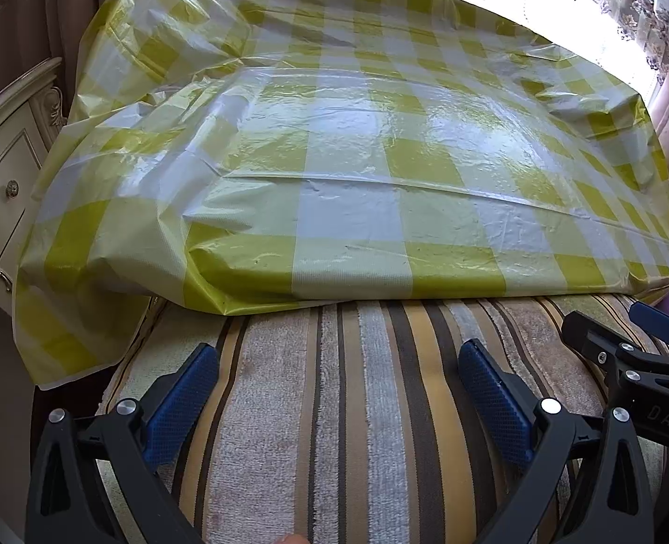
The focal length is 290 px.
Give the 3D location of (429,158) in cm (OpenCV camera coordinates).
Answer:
(7.3, -8.7, 20.2)

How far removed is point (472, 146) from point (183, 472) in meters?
0.300

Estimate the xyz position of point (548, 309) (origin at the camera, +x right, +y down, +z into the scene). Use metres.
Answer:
(0.124, 0.022, 0.134)

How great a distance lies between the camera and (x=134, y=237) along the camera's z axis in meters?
0.111

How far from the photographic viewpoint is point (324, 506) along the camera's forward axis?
0.076 meters

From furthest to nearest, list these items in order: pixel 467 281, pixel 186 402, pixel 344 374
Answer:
pixel 467 281 > pixel 344 374 > pixel 186 402

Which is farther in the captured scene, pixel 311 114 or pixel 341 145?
pixel 311 114

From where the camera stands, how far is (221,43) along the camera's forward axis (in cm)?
32.1

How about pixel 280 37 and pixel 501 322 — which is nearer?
pixel 501 322

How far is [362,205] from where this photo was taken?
0.164 m

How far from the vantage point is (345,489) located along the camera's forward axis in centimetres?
8.1

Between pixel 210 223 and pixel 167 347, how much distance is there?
0.067m

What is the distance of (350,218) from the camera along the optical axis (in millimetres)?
157

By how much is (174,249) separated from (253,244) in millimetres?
39

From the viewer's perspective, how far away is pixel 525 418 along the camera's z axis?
2.42 inches

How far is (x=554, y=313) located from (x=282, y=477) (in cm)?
16.1

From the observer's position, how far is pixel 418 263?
5.66 inches

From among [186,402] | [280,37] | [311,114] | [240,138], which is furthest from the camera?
[280,37]

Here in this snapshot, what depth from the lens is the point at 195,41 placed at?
282 millimetres

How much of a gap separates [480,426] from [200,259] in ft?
0.481

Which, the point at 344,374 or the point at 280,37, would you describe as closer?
the point at 344,374

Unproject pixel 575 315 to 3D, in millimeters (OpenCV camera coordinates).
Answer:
(126, 24, 112)

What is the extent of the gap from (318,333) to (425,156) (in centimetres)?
15.9
